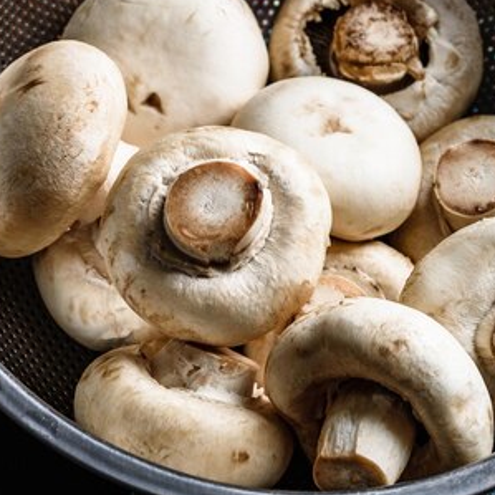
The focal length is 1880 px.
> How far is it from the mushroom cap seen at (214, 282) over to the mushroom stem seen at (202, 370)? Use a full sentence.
The mushroom cap seen at (214, 282) and the mushroom stem seen at (202, 370) sit about 29 mm from each other.
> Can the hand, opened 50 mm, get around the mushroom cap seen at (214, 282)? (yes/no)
no
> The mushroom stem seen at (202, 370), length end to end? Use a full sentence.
The estimated length of the mushroom stem seen at (202, 370) is 35 mm.
